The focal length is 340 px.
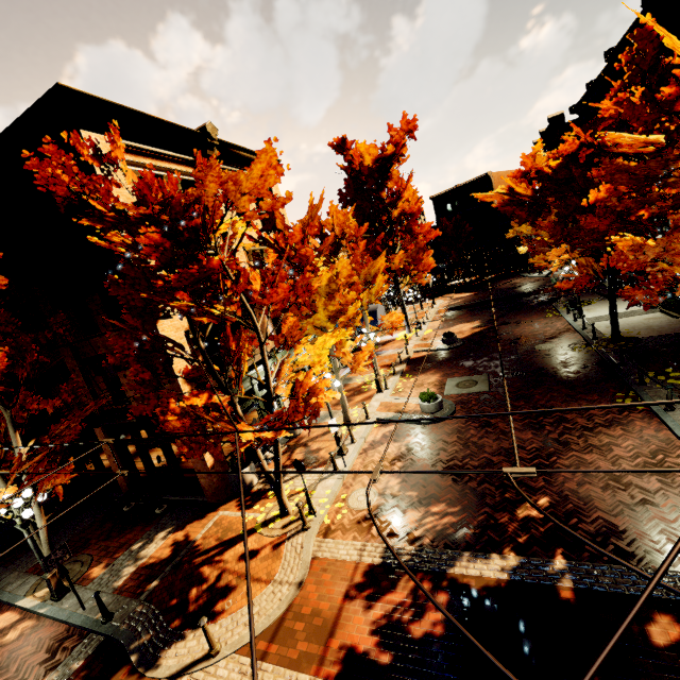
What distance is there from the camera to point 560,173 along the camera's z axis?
1467 cm

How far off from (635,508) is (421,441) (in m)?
6.46

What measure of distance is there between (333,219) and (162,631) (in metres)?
17.3

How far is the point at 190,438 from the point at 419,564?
6577mm

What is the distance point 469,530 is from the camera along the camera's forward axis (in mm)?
8641

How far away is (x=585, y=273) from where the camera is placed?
1611 centimetres

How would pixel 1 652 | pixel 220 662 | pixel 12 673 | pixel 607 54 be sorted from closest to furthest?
pixel 220 662 < pixel 12 673 < pixel 1 652 < pixel 607 54

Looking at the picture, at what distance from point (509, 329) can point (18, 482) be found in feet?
103

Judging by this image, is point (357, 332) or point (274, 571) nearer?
point (274, 571)

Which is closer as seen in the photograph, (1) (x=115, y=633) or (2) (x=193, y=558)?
(1) (x=115, y=633)

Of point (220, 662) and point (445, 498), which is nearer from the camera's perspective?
point (220, 662)

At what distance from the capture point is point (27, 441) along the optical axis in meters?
17.3

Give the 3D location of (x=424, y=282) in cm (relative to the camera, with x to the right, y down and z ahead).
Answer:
(934, -640, 3759)

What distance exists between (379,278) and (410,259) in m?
9.18

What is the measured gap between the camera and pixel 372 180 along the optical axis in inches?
993

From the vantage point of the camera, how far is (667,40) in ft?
20.7

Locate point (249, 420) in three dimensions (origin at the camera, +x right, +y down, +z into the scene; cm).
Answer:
(-538, 475, 2014)

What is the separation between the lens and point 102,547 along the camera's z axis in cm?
1204

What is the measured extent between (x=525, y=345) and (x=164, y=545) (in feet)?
65.3

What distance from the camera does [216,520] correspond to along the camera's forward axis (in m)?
11.8

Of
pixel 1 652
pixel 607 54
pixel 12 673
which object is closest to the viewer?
pixel 12 673

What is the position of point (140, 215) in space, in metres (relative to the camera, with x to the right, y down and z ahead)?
(-4.39, -2.75, 7.48)

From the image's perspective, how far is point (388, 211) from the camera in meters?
27.2
